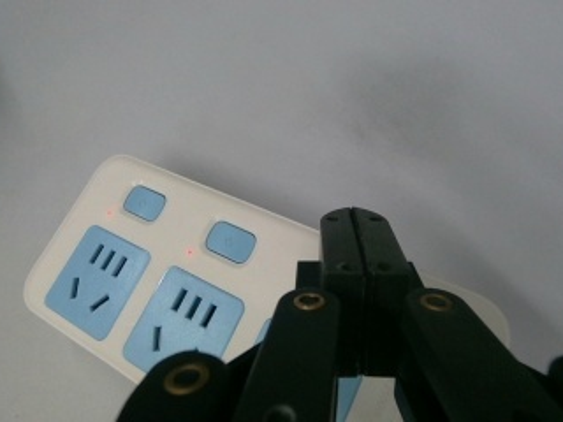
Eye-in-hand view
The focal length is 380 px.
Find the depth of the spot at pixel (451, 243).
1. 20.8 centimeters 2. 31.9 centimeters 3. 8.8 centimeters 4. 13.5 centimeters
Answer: 4.
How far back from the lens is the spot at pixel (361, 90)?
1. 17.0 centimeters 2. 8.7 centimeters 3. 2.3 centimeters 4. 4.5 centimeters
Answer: 1.
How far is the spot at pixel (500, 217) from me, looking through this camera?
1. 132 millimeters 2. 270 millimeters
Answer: 1.
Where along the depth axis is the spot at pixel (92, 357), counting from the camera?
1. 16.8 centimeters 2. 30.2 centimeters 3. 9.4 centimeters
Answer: 1.
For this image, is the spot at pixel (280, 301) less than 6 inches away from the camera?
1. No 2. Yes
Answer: 2.
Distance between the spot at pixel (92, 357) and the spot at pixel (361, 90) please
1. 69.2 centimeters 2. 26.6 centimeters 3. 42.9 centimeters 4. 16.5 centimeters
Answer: 4.
